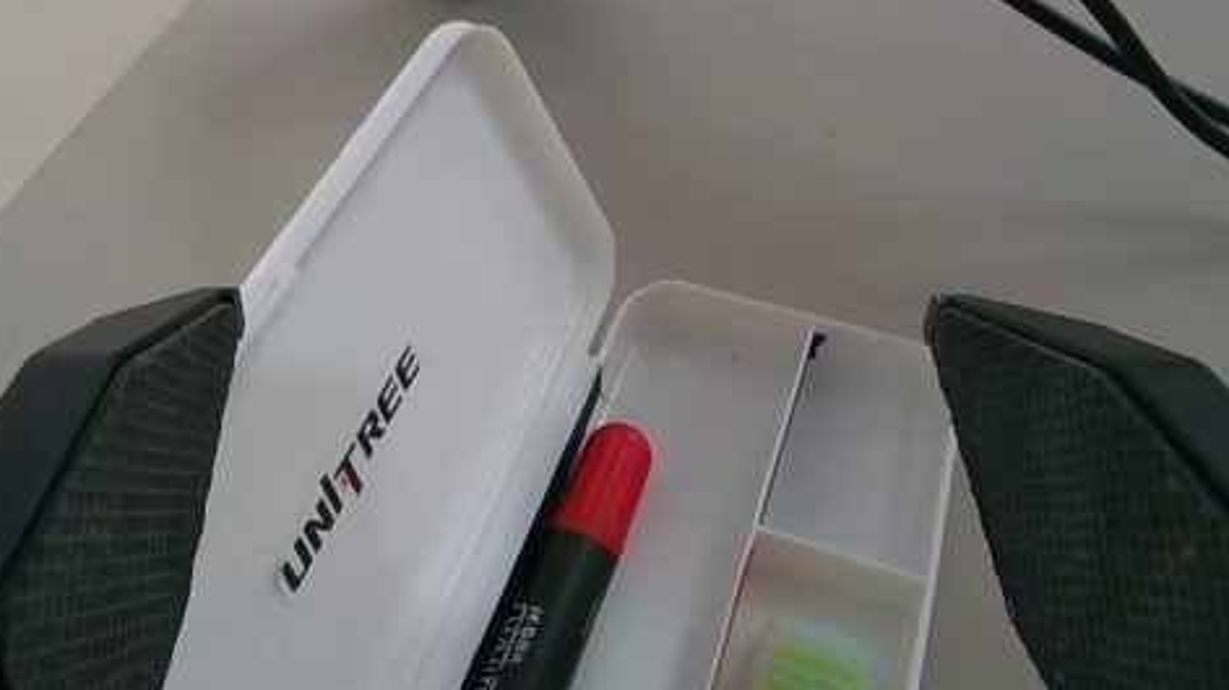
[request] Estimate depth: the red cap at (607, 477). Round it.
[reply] Around 24 centimeters.
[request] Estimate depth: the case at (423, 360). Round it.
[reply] Around 20 centimeters.
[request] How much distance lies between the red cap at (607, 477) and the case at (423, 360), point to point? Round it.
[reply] Roughly 6 centimeters in a straight line.
